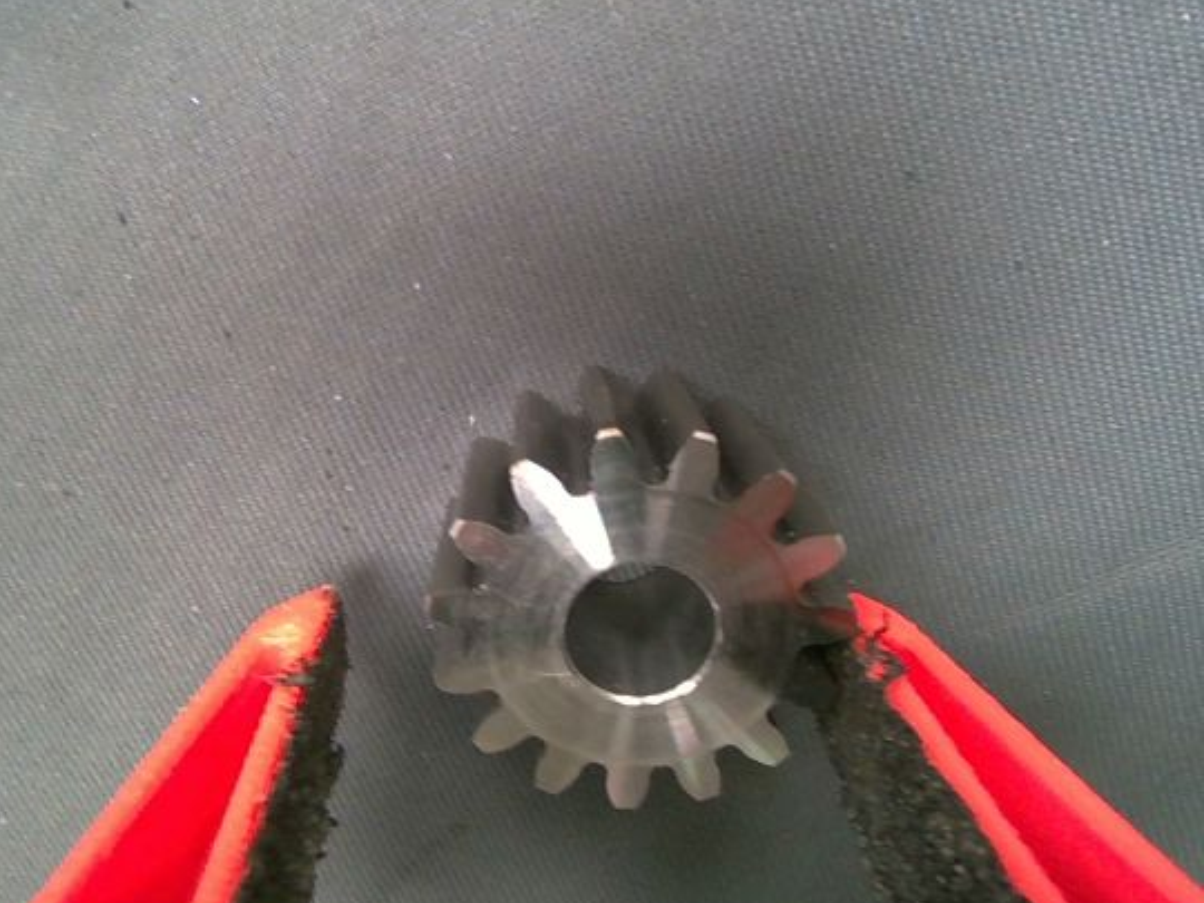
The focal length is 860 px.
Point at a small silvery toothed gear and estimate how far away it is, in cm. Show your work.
Pixel: (656, 574)
Edges: (536, 775), (734, 406)
Apparent size = sqrt((734 - 536)^2 + (775 - 406)^2) = 419 px
Real size ≈ 4.6 cm
Distance from the camera = focal length * real size / apparent size = 860 * 4.6 / 419 = 9.4 cm
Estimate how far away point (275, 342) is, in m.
0.10
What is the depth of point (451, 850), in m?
0.12
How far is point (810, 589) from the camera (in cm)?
8.7
